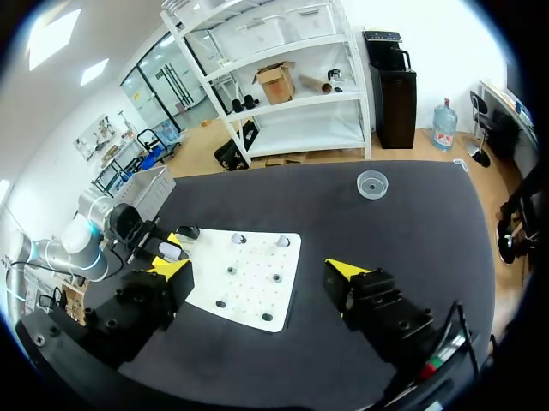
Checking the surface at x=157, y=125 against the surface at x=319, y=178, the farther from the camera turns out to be the surface at x=157, y=125.
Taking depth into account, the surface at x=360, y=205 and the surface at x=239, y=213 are 0.240 meters apart.
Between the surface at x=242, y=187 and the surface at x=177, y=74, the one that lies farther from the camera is the surface at x=177, y=74.
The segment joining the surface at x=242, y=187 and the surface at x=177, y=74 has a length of 3.781 meters.
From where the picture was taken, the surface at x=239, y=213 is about 0.380 meters away.
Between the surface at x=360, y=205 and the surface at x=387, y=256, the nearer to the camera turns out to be the surface at x=387, y=256.
